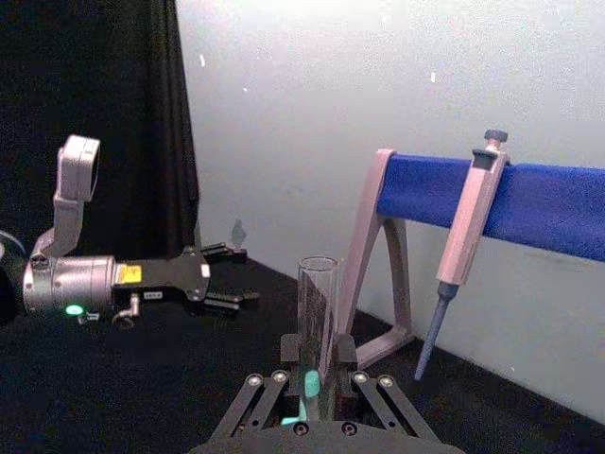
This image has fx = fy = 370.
[request] Of the two, the spot at (346, 139) and the spot at (311, 432), which one is farther back?
[reply] Looks like the spot at (346, 139).
[request] Of the two, the spot at (278, 194) and the spot at (272, 358), which one is farther back?
[reply] Looks like the spot at (278, 194).
[request] Of the two, the spot at (270, 165) and the spot at (108, 83), which one is farther back?
[reply] Looks like the spot at (108, 83).
[request] How distant is the spot at (267, 148) from the spot at (311, 432)? Give it in meters.
[reply] Roughly 0.692 meters.
[request] What distance separates the spot at (267, 148) from the camera? Give it in meters.
[reply] Maybe 0.753 meters.
